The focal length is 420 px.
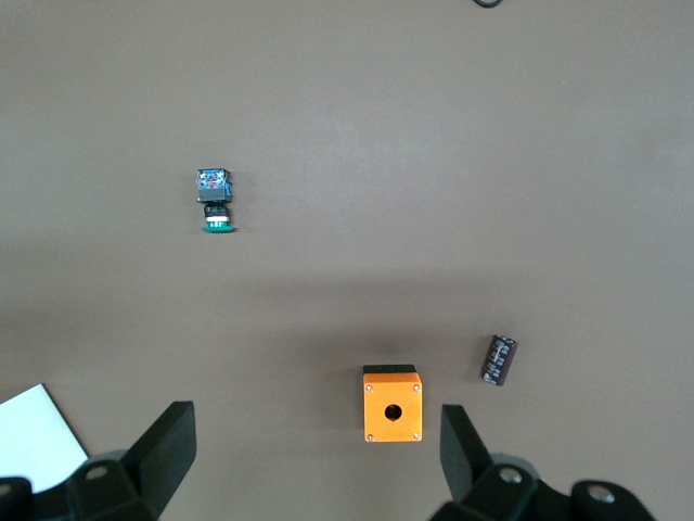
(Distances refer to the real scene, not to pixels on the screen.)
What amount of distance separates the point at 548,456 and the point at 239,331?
47.5 cm

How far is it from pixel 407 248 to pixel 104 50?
464mm

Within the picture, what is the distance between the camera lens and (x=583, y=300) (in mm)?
569

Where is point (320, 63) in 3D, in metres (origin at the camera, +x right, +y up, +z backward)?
(-0.037, 0.252, -0.531)

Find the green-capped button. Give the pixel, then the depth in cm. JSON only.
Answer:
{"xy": [215, 198], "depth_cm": 52.6}

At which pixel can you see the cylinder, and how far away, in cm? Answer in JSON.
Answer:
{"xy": [500, 359], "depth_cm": 55.2}

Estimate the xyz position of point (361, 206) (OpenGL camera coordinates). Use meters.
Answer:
(0.016, 0.073, -0.554)

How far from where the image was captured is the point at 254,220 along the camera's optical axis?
1.828 feet

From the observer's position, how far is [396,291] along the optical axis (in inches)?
22.38

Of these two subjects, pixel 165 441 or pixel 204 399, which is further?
pixel 204 399

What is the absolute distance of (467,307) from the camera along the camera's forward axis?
57.1 cm

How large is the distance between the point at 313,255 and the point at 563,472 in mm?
477

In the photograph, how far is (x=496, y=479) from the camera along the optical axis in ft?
0.342

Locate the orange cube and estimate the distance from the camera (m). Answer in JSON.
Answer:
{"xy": [393, 406], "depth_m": 0.536}

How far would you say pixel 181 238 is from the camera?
0.560 m

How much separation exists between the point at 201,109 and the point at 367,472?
21.66 inches

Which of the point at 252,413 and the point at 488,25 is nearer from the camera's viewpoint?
the point at 488,25

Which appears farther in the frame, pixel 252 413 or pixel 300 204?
pixel 252 413

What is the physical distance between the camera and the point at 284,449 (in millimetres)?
599

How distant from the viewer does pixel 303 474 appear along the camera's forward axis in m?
0.604
